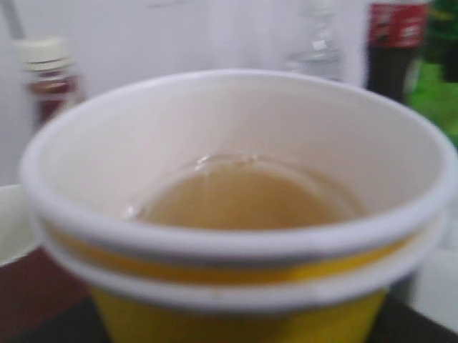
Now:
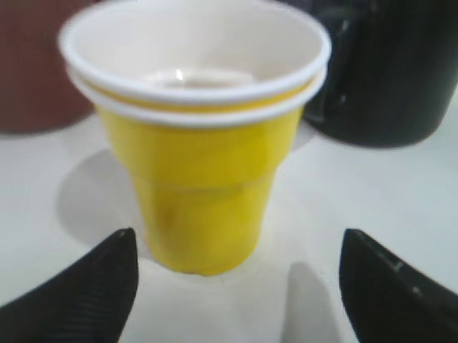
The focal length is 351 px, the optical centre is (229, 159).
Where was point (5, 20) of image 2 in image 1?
[9, 300]
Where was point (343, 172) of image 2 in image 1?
out of view
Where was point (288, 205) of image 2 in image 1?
out of view
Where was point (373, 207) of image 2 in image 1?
out of view
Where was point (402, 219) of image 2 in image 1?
out of view
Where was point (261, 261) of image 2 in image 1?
out of view
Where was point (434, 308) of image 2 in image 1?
on the gripper
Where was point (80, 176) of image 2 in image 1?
out of view
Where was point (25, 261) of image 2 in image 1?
out of view
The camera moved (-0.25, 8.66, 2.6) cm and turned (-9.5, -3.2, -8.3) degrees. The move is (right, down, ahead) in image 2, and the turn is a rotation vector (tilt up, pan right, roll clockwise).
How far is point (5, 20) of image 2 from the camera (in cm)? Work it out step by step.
Same point in image 1: (9, 300)
Lens distortion: small
Without the rotation = (9, 300) rotated by (9.5, 3.2, 8.3) degrees = (31, 204)
Parallax in y = 204 - 20 = 184 px
Pixels from centre = 204 - 159 = 45 px
Depth = (focal length · move down - pixels from centre · move ahead) / parallax = (351 · 8.66 - 45 · 2.6) / 184 = (3039.66 - 117) / 184 = 2922.66 / 184 = 15.9 cm
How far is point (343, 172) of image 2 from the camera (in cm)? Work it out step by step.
Same point in image 1: out of view, so can't triangulate
Estimated depth ≈ 18.5 cm
